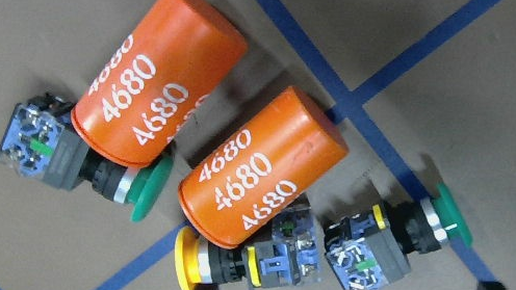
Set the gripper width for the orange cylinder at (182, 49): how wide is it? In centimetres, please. I'd say 4.4 cm.
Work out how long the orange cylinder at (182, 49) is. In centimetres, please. Roughly 8.6 cm.
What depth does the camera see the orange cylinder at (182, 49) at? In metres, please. 0.212 m, roughly.
